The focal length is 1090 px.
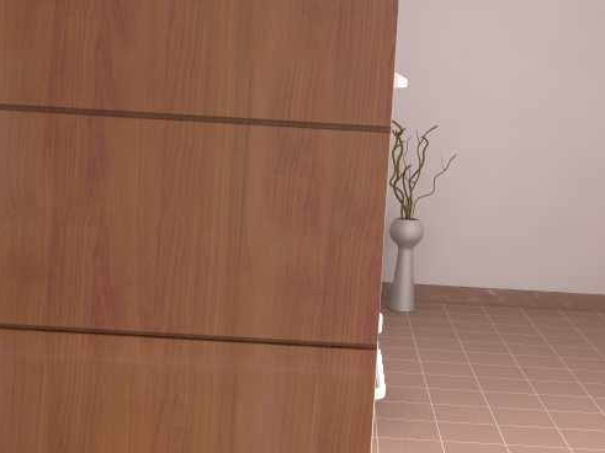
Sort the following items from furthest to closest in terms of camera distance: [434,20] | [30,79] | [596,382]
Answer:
[434,20] → [596,382] → [30,79]

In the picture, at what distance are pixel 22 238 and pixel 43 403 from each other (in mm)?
309

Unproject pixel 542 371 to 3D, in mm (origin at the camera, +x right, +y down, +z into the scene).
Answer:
(1137, 685, 5132)

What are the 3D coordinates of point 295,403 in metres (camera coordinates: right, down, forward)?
(-0.01, 0.33, 2.02)

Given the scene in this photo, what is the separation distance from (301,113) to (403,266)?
4453 mm

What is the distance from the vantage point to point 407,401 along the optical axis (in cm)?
451

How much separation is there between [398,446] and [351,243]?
6.96 feet

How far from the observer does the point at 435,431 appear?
4.14 meters

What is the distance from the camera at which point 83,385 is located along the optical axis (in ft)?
6.67

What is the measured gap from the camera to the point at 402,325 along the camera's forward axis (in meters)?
5.99

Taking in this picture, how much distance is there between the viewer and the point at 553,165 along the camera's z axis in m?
6.63

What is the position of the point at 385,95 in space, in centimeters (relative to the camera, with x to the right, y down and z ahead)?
(15, -23, 195)

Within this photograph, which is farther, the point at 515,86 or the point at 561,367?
the point at 515,86

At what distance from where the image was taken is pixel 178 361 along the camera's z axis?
6.63 feet

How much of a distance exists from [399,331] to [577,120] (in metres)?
1.84

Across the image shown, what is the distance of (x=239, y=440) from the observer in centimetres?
203

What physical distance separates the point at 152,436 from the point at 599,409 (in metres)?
2.95

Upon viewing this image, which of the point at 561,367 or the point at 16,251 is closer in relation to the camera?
the point at 16,251

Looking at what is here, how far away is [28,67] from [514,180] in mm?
5014

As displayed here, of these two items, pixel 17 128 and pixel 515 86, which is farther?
pixel 515 86

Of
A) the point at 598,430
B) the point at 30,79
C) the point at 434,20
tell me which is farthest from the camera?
the point at 434,20

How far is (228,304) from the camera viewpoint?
6.58 ft

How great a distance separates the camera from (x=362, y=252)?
198cm
